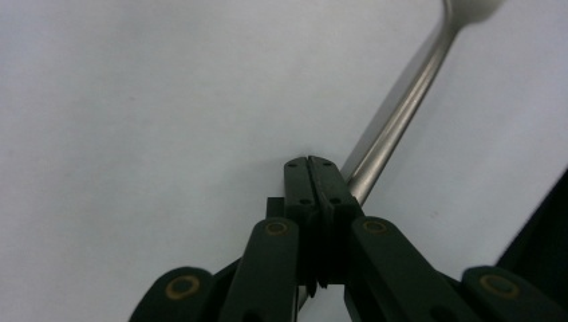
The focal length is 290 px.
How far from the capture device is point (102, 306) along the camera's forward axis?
10.9cm

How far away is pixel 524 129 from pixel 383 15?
71 millimetres

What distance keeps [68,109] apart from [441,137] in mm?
135

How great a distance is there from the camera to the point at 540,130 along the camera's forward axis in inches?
4.45

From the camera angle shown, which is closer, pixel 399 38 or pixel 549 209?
pixel 399 38

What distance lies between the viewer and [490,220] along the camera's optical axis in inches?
4.60

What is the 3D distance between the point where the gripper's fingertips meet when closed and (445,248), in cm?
6.3

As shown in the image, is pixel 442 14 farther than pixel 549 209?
No

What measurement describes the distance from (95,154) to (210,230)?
0.159ft

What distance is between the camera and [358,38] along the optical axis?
10.3cm

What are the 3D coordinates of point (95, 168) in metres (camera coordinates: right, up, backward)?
(-0.066, -0.003, -0.102)

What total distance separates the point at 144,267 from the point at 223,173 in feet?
0.153

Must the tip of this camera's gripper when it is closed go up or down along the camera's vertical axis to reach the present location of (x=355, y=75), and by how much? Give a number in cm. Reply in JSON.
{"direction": "up", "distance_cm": 3.7}

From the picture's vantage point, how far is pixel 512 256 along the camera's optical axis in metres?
0.131

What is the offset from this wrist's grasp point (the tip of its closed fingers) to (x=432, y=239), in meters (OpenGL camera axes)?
(0.049, -0.025, -0.003)

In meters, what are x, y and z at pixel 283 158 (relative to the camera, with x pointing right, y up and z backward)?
(0.000, 0.001, -0.107)

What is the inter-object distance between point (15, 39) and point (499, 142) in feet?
0.579

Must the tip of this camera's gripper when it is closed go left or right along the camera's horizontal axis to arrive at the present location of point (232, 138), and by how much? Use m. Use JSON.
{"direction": "left", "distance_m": 0.029}

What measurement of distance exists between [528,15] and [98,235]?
177mm

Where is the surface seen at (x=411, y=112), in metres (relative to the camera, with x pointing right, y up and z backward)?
(0.048, 0.018, -0.108)

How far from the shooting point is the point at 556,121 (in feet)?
0.371

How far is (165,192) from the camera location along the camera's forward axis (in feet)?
0.345

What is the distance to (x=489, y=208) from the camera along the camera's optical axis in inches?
4.57

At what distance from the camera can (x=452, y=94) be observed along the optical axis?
109mm
